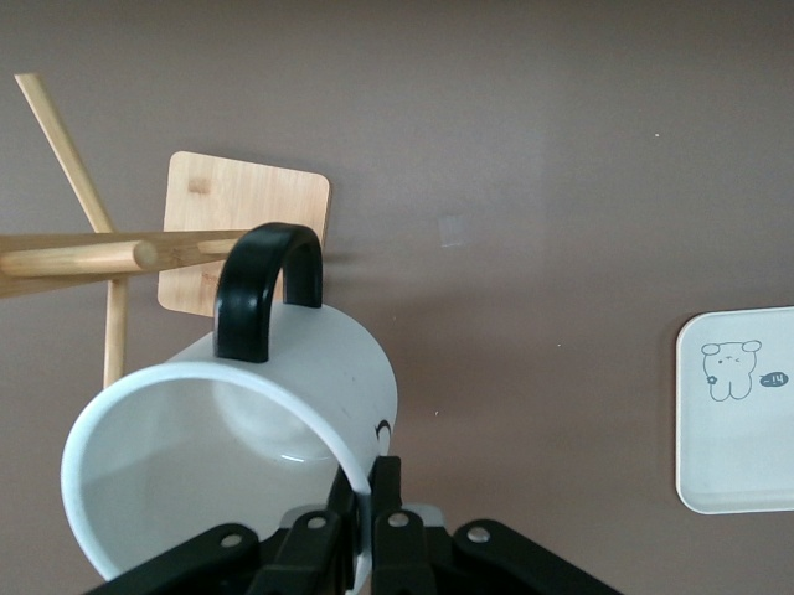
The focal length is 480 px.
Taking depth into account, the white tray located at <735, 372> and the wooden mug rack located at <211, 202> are 22.0 inches apart.
